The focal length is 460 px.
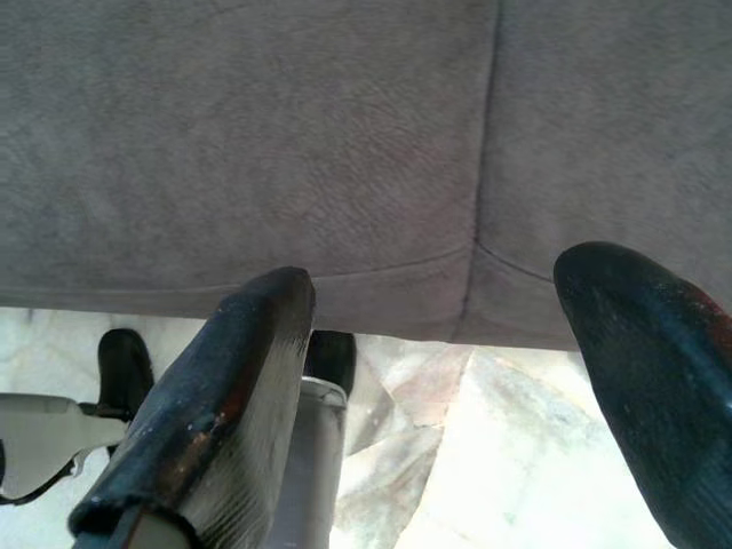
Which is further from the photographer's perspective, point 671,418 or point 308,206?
point 308,206

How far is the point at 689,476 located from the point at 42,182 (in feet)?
0.859

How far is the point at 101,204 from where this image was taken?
226mm

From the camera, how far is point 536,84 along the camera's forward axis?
219 mm

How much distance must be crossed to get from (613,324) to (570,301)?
0.051ft

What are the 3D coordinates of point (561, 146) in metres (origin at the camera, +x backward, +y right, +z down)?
(-0.225, 0.096, -0.058)

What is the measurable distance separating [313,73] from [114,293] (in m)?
0.177

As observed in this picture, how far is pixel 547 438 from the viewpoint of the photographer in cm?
62.4

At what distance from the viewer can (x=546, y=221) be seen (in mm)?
240

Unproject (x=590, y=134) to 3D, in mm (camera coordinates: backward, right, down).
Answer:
(-221, 109, -63)

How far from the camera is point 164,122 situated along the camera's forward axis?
0.211 meters

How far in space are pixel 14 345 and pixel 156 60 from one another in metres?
0.651

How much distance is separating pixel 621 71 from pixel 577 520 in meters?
0.620

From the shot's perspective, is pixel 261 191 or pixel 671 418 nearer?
pixel 671 418

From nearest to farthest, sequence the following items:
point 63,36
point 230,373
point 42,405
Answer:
point 230,373 < point 63,36 < point 42,405

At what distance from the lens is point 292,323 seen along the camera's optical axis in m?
0.079

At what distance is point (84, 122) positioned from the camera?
0.686 feet

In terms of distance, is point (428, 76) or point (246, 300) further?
point (428, 76)

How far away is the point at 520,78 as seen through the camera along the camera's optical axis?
220 millimetres

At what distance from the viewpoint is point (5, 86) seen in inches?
8.04

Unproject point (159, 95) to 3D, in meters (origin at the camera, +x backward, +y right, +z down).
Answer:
(-0.208, -0.093, -0.077)

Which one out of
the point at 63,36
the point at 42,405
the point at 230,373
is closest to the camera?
the point at 230,373

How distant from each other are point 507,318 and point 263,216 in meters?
0.159
